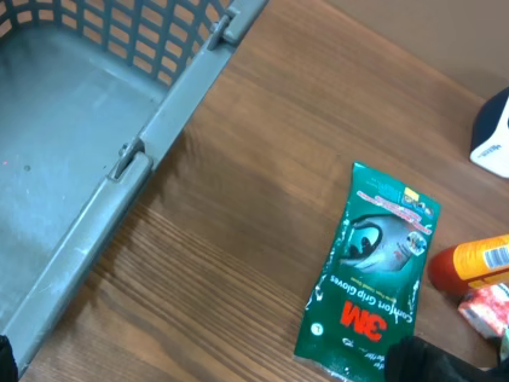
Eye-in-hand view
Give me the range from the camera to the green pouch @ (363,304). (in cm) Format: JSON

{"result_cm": 47.3}

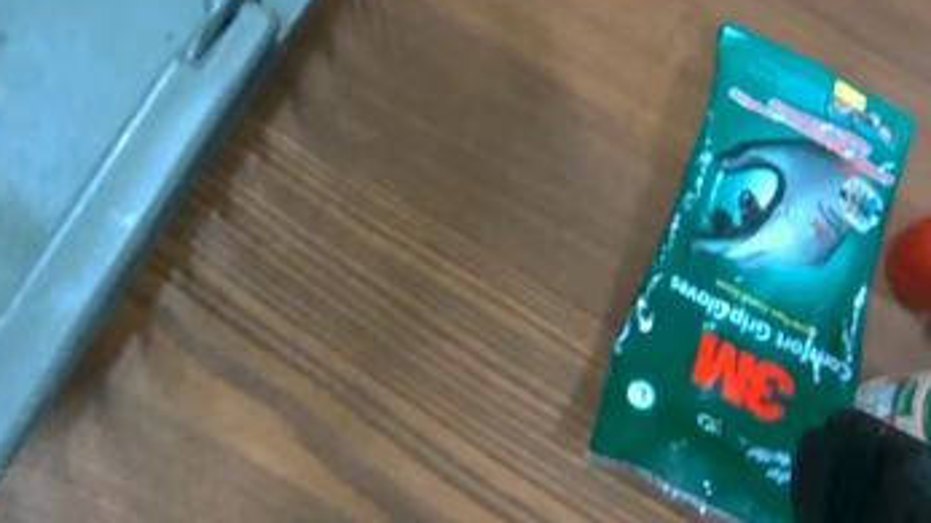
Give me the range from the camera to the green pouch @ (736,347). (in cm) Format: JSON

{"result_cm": 47.3}

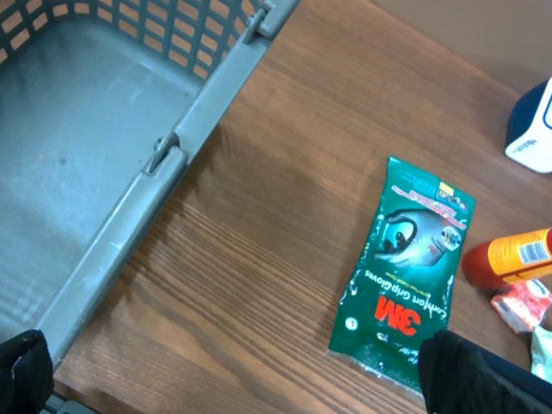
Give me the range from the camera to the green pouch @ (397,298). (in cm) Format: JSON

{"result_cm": 47.2}

